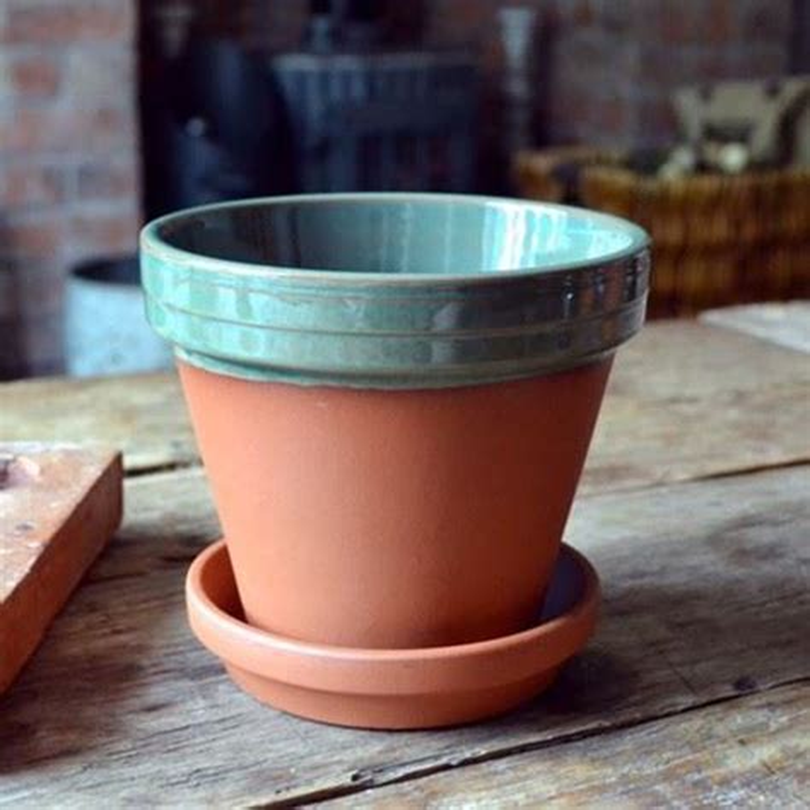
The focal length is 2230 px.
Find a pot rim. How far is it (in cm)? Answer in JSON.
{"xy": [387, 277], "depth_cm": 78.6}
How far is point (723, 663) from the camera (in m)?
0.911
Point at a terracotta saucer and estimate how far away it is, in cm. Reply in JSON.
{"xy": [392, 670], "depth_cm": 83.1}
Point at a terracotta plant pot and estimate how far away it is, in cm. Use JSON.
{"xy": [392, 400], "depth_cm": 80.2}
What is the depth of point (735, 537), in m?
1.060
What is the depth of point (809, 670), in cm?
90.5
